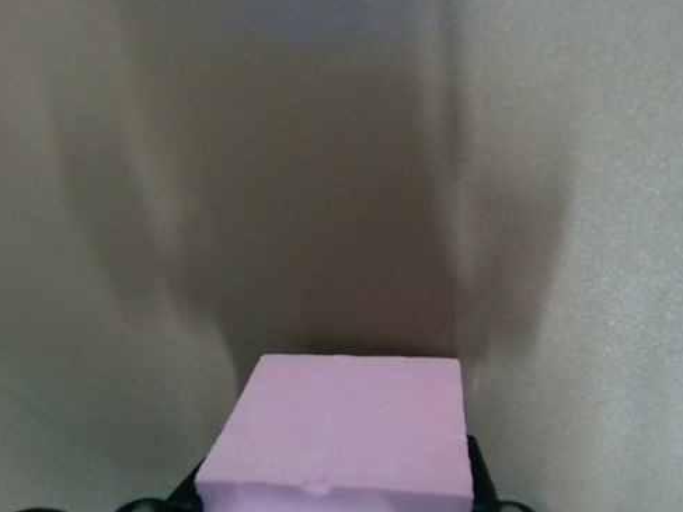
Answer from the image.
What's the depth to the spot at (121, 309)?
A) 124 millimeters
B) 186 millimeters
B) 186 millimeters

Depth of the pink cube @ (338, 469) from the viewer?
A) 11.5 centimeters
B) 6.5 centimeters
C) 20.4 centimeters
A) 11.5 centimeters

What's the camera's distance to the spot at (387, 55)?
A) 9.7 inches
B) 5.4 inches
B) 5.4 inches

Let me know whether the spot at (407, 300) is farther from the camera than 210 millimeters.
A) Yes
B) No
B) No

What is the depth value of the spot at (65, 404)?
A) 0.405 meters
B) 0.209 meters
B) 0.209 meters

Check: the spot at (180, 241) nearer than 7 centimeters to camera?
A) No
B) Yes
A) No

